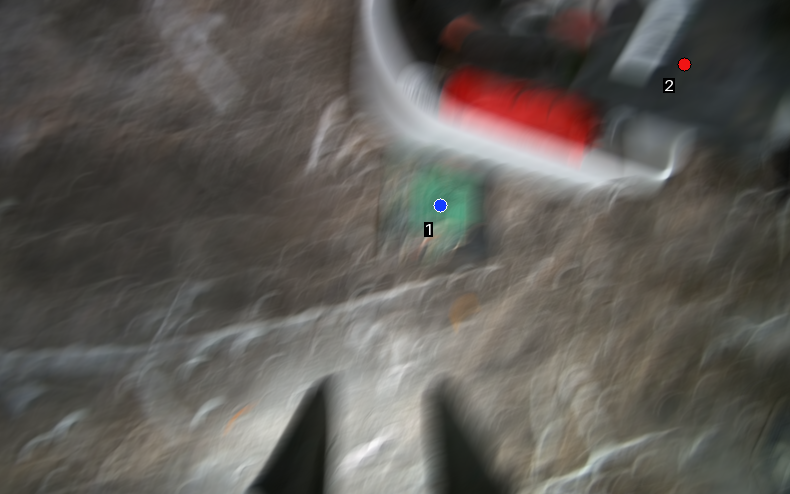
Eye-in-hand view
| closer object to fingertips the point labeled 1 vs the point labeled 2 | The point labeled 1. |
